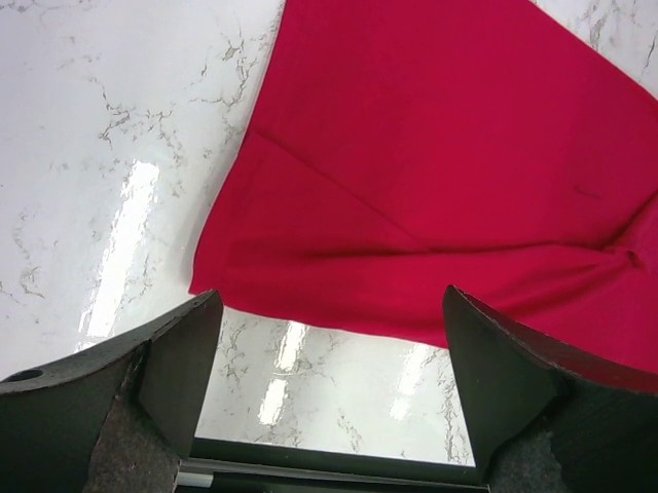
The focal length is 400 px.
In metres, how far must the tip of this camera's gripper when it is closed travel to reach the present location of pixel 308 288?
0.158

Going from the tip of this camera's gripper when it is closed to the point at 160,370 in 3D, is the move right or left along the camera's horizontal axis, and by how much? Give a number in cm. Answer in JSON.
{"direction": "left", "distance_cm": 4.1}

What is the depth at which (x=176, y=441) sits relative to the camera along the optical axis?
10.6 centimetres

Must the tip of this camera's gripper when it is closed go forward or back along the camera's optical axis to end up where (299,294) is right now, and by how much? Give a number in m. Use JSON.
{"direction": "forward", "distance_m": 0.154}

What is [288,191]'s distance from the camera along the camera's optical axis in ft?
0.969

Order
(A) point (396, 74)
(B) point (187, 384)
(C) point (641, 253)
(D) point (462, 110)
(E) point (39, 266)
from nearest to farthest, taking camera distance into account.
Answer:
(B) point (187, 384), (E) point (39, 266), (A) point (396, 74), (D) point (462, 110), (C) point (641, 253)

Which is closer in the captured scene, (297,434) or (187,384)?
(187,384)

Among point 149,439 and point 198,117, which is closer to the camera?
point 149,439

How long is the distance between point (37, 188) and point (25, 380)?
0.229 meters

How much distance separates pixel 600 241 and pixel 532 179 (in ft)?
0.364

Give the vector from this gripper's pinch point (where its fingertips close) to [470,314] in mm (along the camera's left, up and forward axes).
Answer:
(-42, -1, -31)

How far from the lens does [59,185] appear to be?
253 mm

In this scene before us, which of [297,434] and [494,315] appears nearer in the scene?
[494,315]

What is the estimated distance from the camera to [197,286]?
0.920 feet

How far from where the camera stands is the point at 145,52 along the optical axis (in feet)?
0.841

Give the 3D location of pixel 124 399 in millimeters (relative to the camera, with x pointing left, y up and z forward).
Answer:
(43, -31, 81)

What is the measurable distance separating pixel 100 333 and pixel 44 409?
247mm

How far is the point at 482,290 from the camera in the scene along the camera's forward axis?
14.29 inches

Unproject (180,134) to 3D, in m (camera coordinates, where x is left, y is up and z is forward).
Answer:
(0.104, 0.077, 0.270)

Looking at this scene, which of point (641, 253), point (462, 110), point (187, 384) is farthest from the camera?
point (641, 253)

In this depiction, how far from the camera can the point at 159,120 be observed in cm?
26.5

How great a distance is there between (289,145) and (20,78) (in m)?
0.166

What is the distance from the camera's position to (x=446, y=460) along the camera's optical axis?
0.388 metres

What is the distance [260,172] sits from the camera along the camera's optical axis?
28.6cm

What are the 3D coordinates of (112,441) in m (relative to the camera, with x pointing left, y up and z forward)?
(0.043, -0.037, 0.077)

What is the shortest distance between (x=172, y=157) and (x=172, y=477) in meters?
0.217

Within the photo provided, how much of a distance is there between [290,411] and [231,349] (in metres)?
0.074
